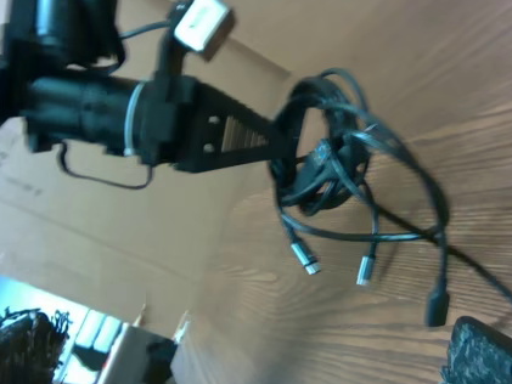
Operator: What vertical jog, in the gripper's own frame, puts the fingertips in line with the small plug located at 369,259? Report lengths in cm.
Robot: down: 13.4 centimetres
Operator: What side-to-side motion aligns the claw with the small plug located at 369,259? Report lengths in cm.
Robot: right: 9.8 centimetres
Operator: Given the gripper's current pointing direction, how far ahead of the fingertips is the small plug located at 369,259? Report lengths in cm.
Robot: approximately 22.8 centimetres
